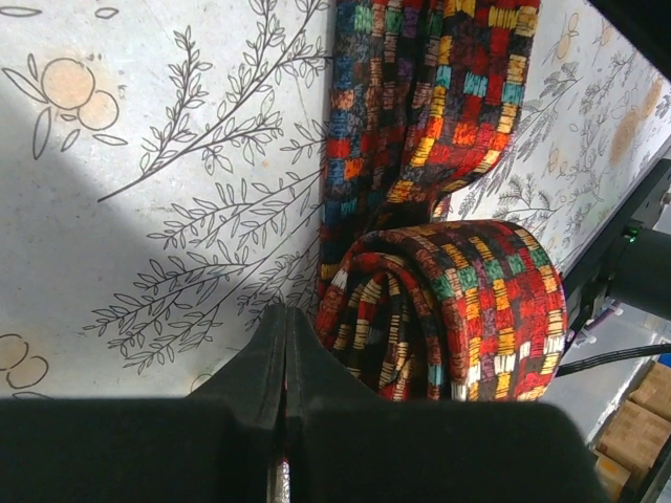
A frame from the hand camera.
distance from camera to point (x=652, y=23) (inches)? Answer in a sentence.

The camera is 4.5in from point (x=652, y=23).

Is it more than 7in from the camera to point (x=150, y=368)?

No

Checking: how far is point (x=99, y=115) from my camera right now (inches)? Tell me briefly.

Around 3.6in.

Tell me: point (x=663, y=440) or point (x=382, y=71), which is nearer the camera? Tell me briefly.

Point (x=382, y=71), I think.

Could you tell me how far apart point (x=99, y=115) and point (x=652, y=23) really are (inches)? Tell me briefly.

Approximately 5.1in.

